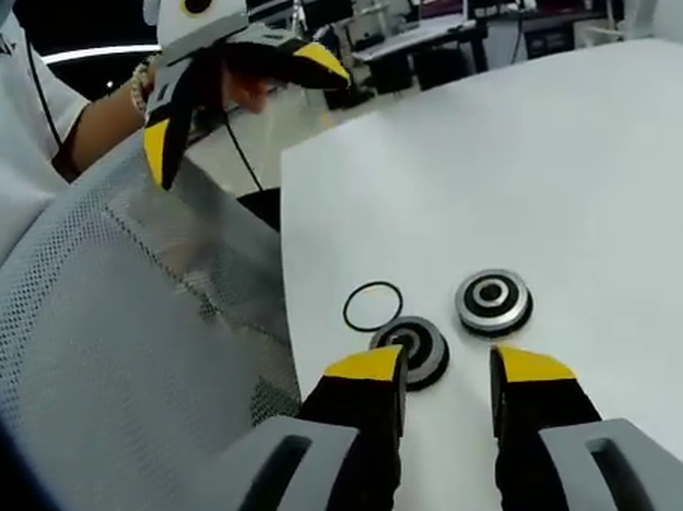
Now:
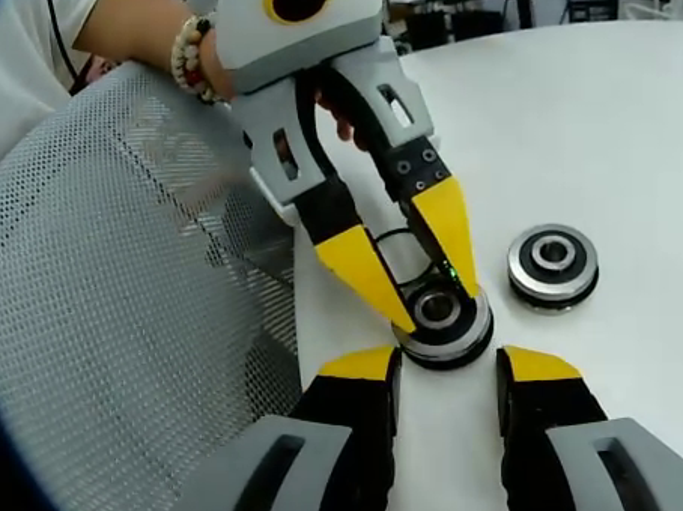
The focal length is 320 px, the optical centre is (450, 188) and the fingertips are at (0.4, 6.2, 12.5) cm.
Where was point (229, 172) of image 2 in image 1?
[209, 232]
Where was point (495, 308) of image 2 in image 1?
[449, 339]
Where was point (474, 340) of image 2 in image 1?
[432, 365]
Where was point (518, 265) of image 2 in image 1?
[463, 305]
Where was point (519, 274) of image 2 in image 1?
[465, 312]
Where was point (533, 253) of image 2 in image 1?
[474, 295]
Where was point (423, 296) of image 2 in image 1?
[390, 335]
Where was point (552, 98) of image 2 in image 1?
[500, 145]
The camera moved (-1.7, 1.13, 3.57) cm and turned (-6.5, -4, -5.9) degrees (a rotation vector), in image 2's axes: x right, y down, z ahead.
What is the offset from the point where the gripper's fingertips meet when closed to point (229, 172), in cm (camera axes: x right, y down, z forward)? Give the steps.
In image 1: (209, 232)
Lens distortion: too large to triangulate
Depth ≈ 20.5 cm
Right of the camera ≈ -17.1 cm
Down from the camera ≈ -1.3 cm
From the fingertips = (right, down, depth) − fingertips = (-17.1, -1.3, 20.5) − (0.4, 6.2, 12.5) = (-17.5, -7.5, 8.0) cm
Between the fingers? no
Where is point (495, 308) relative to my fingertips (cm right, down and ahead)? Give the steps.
In image 1: (449, 339)
Lens distortion: too large to triangulate
Depth ≈ 14.1 cm
Right of the camera ≈ 2.1 cm
Down from the camera ≈ 5.6 cm
From the fingertips = (right, down, depth) − fingertips = (2.1, 5.6, 14.1) − (0.4, 6.2, 12.5) = (1.7, -0.6, 1.6) cm
Between the fingers? no
